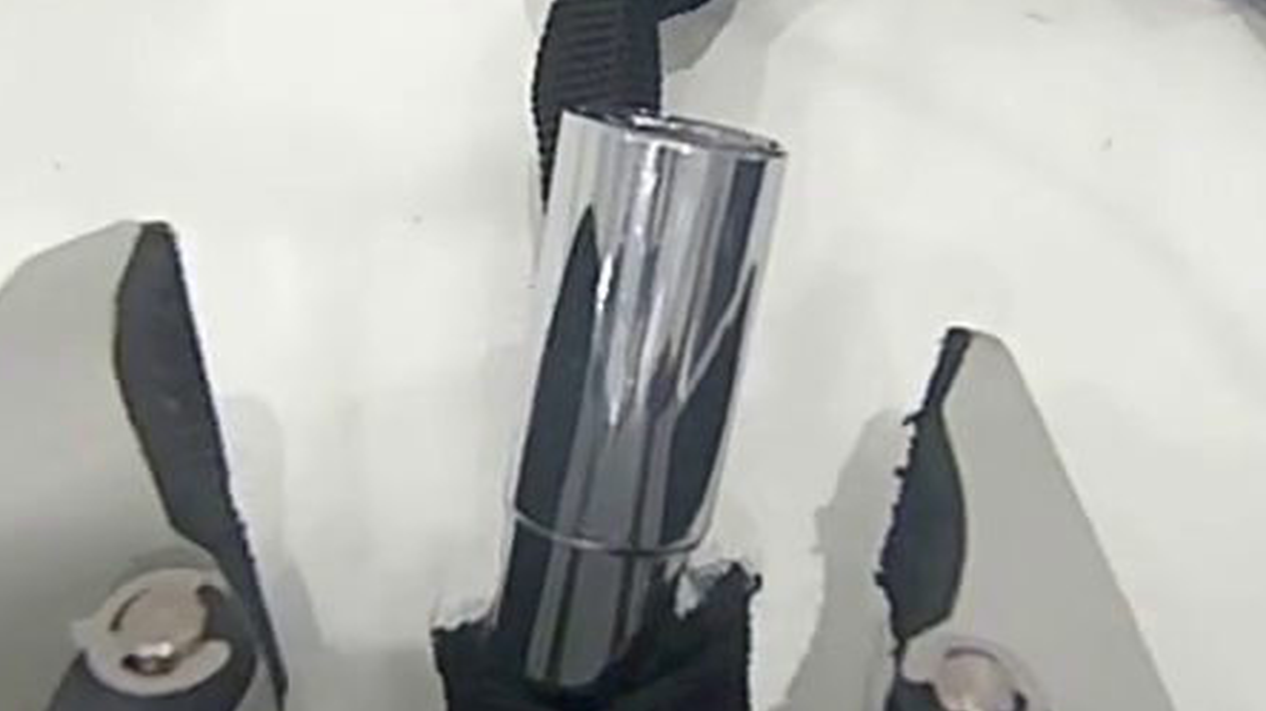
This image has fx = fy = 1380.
Checking: how far is the silver cylinder from my camera right now? Measure in metres. Answer in JSON. Answer: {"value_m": 0.107}
Is the silver cylinder more than 0.03 m in width? Answer in JSON. Answer: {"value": false}
Measure longest side of the silver cylinder. Measure in metres. Answer in JSON. Answer: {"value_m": 0.047}
